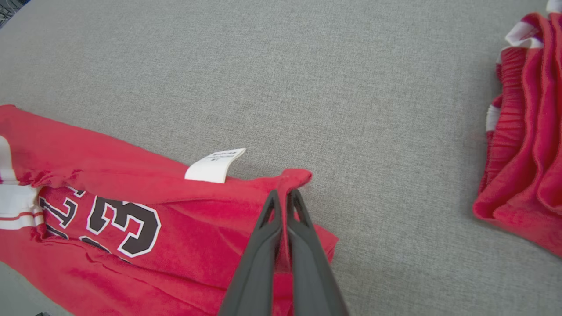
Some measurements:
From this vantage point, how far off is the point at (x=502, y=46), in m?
0.172 m.
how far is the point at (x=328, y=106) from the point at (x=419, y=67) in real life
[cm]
8.3 cm.
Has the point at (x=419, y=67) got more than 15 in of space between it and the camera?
No.
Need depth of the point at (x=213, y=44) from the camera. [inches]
8.9 in.
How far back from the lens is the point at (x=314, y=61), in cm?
19.5 cm.
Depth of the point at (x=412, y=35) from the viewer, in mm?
190 mm.
